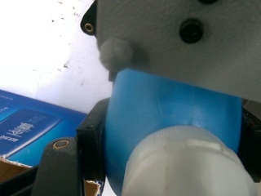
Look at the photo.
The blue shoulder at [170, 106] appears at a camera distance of 0.067 m.
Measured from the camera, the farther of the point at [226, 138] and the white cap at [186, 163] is the point at [226, 138].
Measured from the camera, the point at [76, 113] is 0.343 m away.
